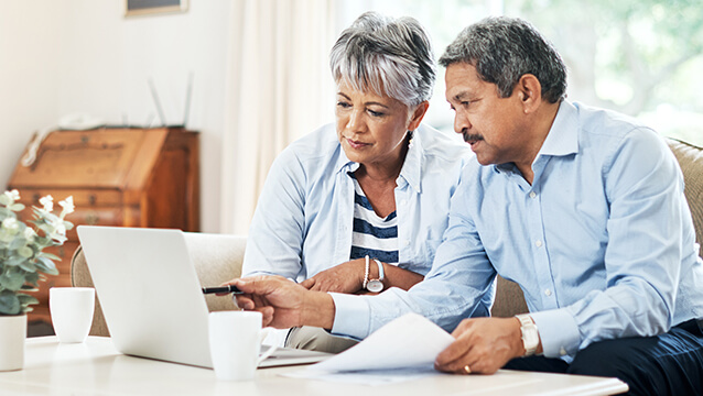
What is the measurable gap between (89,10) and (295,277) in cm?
306

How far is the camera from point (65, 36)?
4.33 meters

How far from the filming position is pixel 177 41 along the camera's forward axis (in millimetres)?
4016

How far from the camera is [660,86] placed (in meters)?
3.29

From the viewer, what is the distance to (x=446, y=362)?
1091 millimetres

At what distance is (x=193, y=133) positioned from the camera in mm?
3865

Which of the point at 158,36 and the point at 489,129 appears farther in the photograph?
the point at 158,36

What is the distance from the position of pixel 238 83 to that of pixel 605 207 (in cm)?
251

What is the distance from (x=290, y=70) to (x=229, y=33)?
1.30 feet

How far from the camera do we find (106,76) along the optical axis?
425cm

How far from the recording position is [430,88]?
1.83 m

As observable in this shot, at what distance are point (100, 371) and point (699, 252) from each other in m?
1.27

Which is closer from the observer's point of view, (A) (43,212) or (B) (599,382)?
(B) (599,382)

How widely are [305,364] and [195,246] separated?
0.99 m

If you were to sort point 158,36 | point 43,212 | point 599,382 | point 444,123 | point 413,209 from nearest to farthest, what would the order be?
point 599,382 → point 43,212 → point 413,209 → point 444,123 → point 158,36

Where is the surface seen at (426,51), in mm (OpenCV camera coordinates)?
(173, -337, 1796)

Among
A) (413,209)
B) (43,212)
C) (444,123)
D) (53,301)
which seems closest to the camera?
(43,212)

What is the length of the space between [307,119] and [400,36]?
1.75 meters

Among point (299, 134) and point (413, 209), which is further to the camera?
point (299, 134)

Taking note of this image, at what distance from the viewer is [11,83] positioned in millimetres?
4070

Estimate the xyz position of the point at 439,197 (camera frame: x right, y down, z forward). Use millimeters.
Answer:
(202, -1, 1809)

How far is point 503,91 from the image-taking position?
1479 millimetres

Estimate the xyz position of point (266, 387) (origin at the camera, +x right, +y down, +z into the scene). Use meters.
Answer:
(-0.10, 0.23, 0.96)
